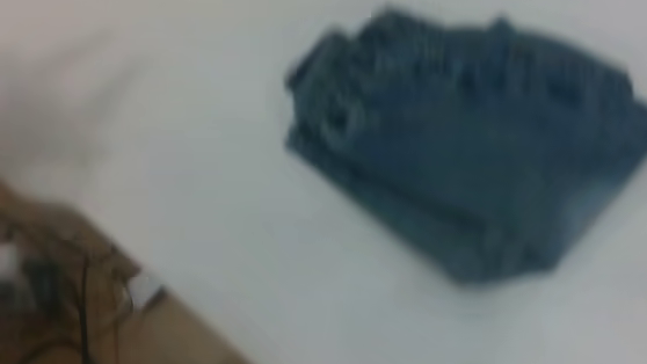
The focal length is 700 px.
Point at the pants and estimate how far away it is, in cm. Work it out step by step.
Location: (475, 151)
Endpoints: (357, 31), (594, 219)
Span in pixels = √((594 - 357)² + (219 - 31)²) = 303 px
True span ≈ 26.4 cm
Distance = focal length × true span / span in pixels = 700 × 26.4 / 303 = 61.0 cm
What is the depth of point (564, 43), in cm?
63.1
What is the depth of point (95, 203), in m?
0.597
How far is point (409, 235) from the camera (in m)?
0.568
